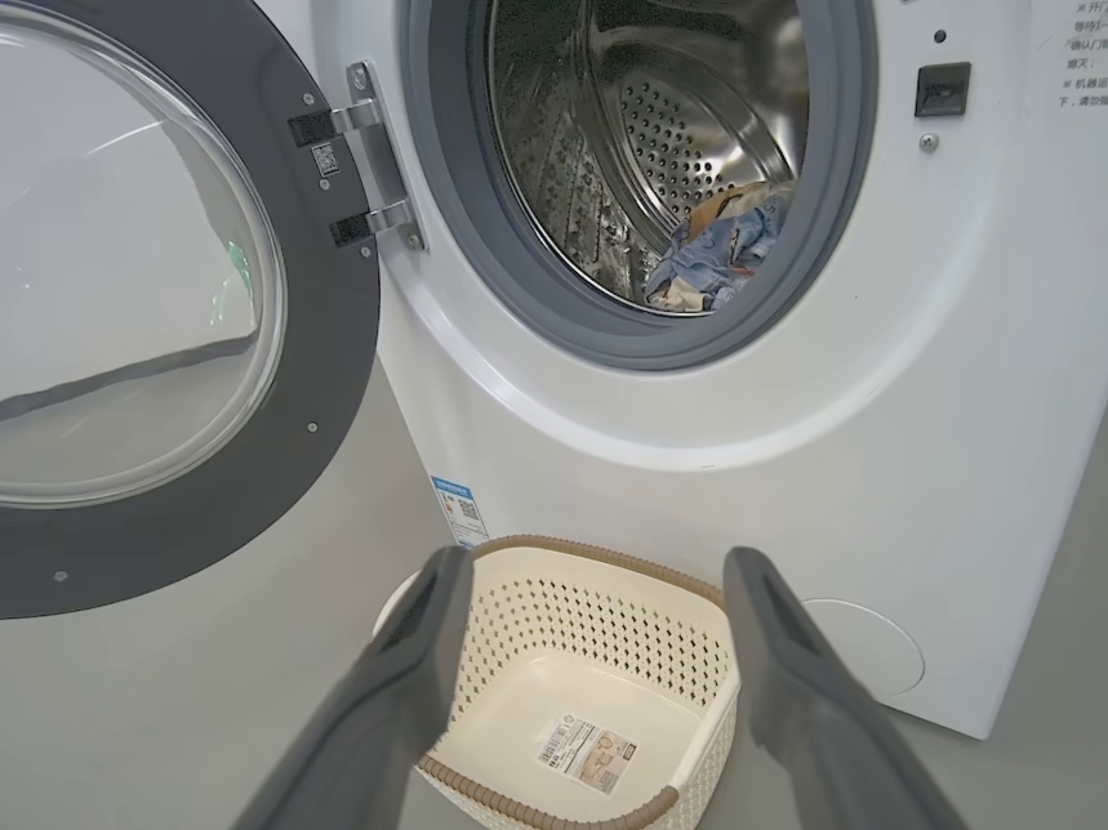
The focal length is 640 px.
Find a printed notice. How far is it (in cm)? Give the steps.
Position in the image: (586, 752)
Endpoints: (549, 734), (625, 770)
Size in pixels = sqrt((625 - 549)**2 + (770 - 734)**2) = 84 px
Actual size ~ 7.1 cm
Depth = focal length * actual size / size in pixels = 640 * 7.1 / 84 = 54.1 cm
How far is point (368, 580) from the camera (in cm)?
76.8
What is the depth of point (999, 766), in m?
0.45
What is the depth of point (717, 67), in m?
0.61
